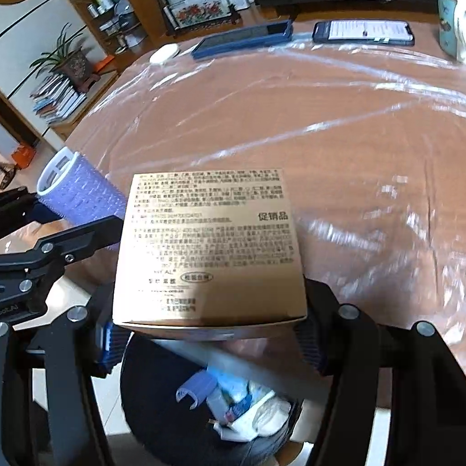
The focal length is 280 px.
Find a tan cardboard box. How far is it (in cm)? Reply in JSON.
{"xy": [209, 245], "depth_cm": 8.4}
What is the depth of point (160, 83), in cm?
41.6
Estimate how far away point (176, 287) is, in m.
0.08
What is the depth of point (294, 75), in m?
0.29
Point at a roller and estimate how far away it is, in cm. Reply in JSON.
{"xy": [82, 196], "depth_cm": 13.6}
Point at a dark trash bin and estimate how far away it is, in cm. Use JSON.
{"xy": [154, 422], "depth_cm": 27.5}
